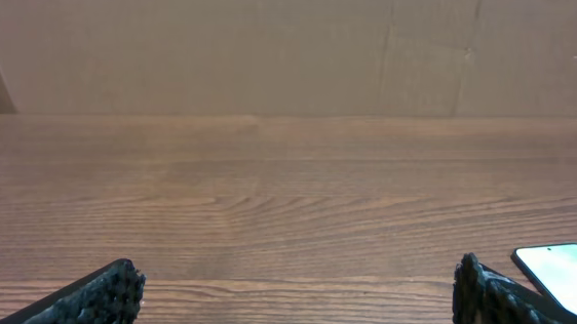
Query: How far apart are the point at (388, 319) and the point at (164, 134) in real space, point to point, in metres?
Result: Close to 0.439 metres.
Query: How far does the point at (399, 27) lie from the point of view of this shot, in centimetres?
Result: Looks like 54.7 centimetres.
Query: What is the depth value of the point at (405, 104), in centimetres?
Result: Roughly 61.2 centimetres.
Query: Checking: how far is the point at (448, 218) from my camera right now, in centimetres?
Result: About 37.0 centimetres.
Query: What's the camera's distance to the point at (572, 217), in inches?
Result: Somewhere near 14.4 inches.
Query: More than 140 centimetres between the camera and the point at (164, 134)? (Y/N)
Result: N
